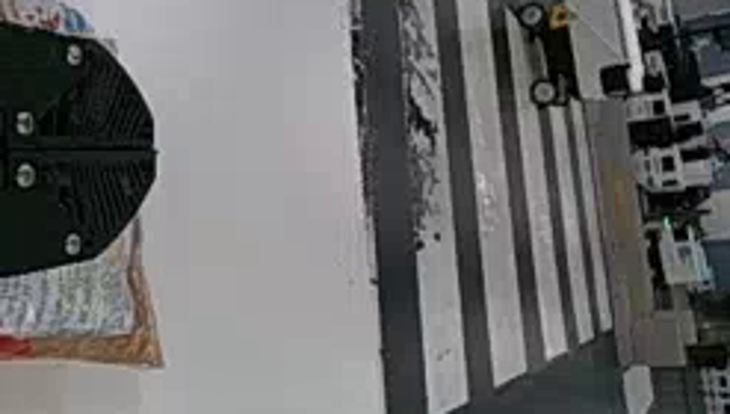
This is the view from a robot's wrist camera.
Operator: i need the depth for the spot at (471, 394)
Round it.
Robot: 2.8 meters
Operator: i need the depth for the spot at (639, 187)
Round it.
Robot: 8.8 meters
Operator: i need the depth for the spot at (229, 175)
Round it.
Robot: 0.4 meters
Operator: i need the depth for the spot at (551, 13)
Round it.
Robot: 4.3 meters
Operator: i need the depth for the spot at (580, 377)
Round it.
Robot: 4.6 meters
